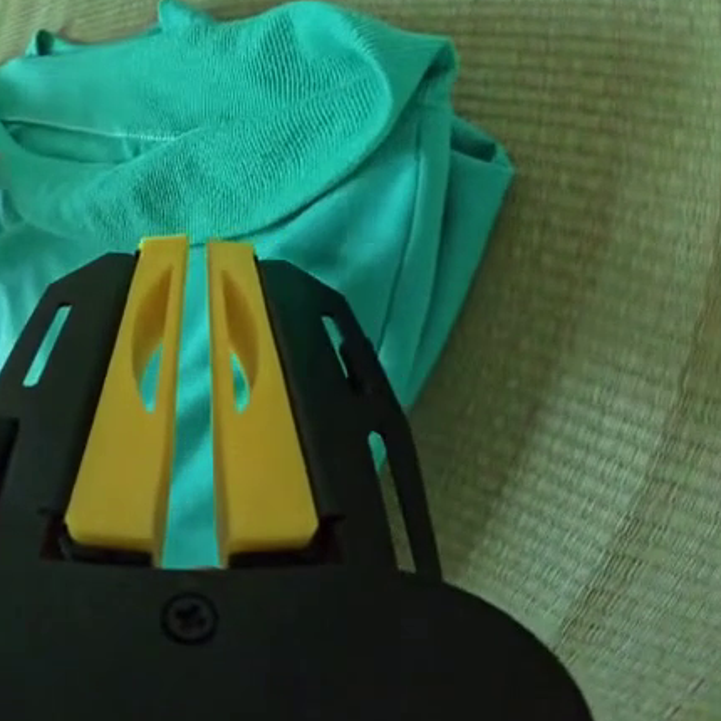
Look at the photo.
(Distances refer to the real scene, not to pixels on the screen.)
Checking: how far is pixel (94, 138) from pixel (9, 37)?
roughly 34.1cm

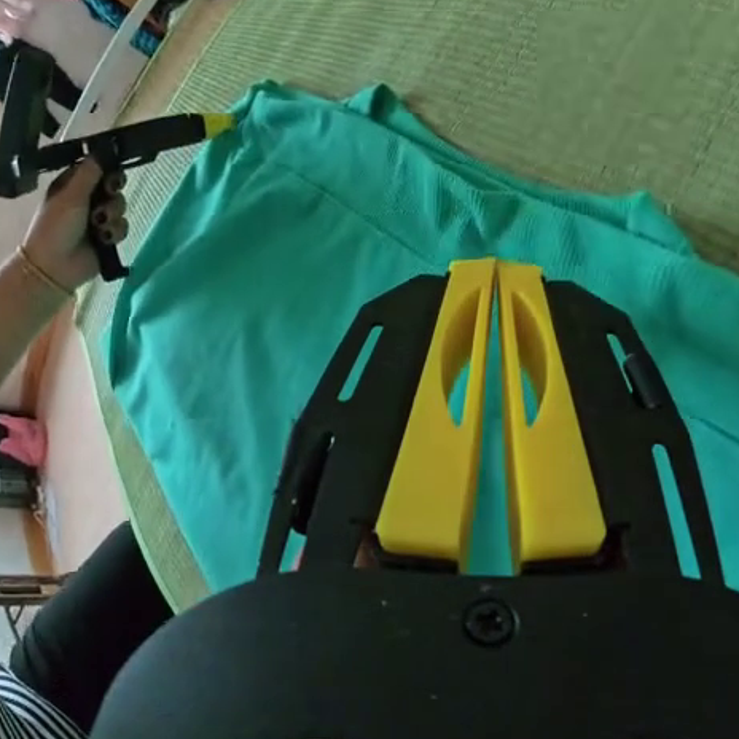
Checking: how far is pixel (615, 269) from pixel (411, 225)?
roughly 13.5cm

